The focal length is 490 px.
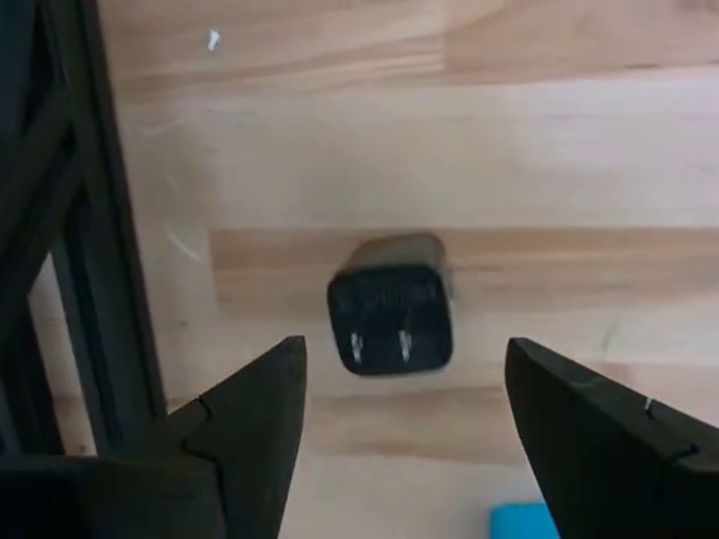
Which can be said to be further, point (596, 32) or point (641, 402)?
point (596, 32)

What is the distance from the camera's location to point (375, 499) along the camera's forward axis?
0.811 ft

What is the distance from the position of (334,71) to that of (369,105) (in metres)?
0.02

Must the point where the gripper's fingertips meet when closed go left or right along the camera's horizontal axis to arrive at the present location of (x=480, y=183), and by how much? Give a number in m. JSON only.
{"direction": "right", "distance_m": 0.037}

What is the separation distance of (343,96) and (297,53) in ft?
0.08

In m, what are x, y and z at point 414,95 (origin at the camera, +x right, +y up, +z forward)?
(0.021, 0.066, 0.184)

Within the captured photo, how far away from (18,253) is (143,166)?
6.2 centimetres

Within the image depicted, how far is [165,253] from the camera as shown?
0.711ft

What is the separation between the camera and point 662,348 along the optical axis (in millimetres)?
204

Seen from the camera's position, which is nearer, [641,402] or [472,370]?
[641,402]

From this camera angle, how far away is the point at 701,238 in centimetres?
18.7

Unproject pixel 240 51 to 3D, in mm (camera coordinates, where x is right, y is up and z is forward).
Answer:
(-46, 83, 186)

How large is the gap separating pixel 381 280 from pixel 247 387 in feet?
0.29

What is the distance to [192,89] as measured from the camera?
19.2 cm

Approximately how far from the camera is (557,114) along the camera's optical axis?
180mm

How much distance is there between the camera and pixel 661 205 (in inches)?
7.30

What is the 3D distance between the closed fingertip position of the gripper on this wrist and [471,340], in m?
0.11

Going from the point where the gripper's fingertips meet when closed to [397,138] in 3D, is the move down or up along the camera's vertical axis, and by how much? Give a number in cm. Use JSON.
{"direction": "up", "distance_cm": 7.1}

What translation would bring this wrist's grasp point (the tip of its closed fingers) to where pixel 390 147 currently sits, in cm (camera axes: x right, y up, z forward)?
(0.1, 6.8, 8.2)

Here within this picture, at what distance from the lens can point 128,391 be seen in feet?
0.74

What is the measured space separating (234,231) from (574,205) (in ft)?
0.46

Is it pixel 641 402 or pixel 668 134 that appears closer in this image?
pixel 641 402

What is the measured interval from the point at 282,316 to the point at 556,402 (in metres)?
0.15

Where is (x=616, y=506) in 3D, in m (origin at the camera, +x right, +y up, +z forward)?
(0.036, -0.034, 0.067)

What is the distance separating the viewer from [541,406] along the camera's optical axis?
0.09 metres
